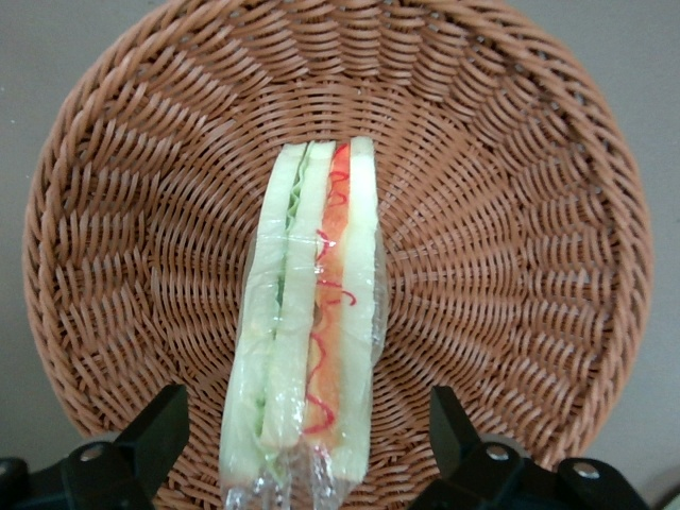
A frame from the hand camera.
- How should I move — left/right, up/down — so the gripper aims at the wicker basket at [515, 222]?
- right: 4.3 inches, then up: 2.4 inches
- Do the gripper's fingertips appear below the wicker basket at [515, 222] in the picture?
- yes
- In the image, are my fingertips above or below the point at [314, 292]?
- below
